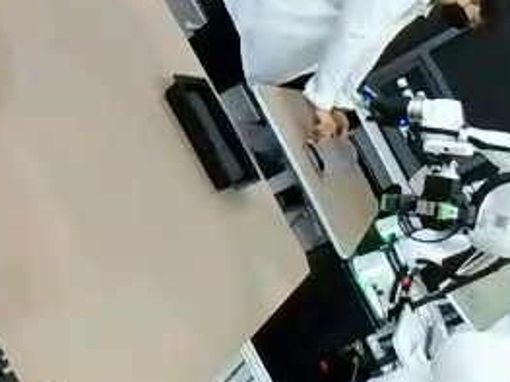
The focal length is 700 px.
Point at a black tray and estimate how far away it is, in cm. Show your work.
Location: (192, 99)
Opposite edges: (179, 76), (241, 186)
Apparent span = √((241 − 179)² + (186 − 76)²) = 126 px
Physical span ≈ 18.7 cm
Distance from the camera = focal length × physical span ÷ apparent span = 700 × 18.7 ÷ 126 = 103.9 cm
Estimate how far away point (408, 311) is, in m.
2.42
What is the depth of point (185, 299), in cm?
74.3
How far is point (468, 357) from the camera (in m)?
0.93
